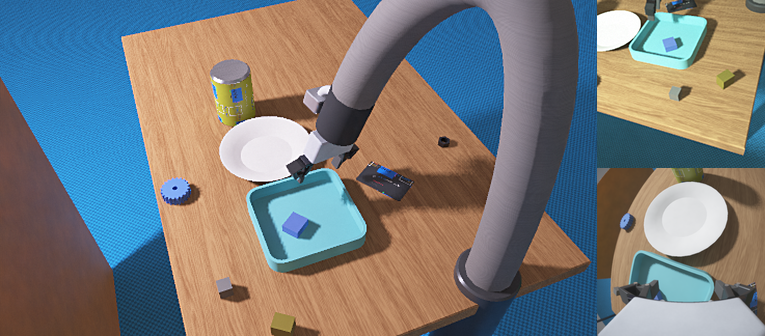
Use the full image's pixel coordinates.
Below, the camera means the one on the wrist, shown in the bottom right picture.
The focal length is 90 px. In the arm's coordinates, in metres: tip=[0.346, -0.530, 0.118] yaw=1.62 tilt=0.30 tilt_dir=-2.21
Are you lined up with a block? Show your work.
Block: at (616, 291)
Where the gripper would land: (692, 280)
Error right in the picture ≈ -0.213 m
Error up in the picture ≈ -0.061 m
Picture right, in the arm's axes = (cos(yaw), sin(yaw)) = (cos(1.62), sin(1.62)) = (-0.049, 0.999)
Picture up, in the arm's axes = (-sin(yaw), cos(yaw)) = (-0.999, -0.049)
Move = error right × picture right + error up × picture up = -0.213 × (-0.049, 0.999) + (-0.061) × (-0.999, -0.049) = (0.071, -0.210) m
Target = tip + move = (0.346, -0.530) + (0.071, -0.210) = (0.417, -0.740) m
Length of the move = √(0.071² + (-0.210)²) = 0.222 m
Lined up (within 0.02 m)? 0.222 ≥ 0.02, so no
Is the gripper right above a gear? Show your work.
Gear: at (627, 222)
Where the gripper would land: (692, 280)
Error right in the picture ≈ -0.173 m
Error up in the picture ≈ 0.133 m
Picture right, in the arm's axes = (cos(yaw), sin(yaw)) = (cos(1.62), sin(1.62)) = (-0.049, 0.999)
Picture up, in the arm's axes = (-sin(yaw), cos(yaw)) = (-0.999, -0.049)
Move = error right × picture right + error up × picture up = -0.173 × (-0.049, 0.999) + 0.133 × (-0.999, -0.049) = (-0.124, -0.179) m
Target = tip + move = (0.346, -0.530) + (-0.124, -0.179) = (0.222, -0.709) m
Length of the move = √((-0.124)² + (-0.179)²) = 0.218 m
Lined up (within 0.02 m)? 0.218 ≥ 0.02, so no
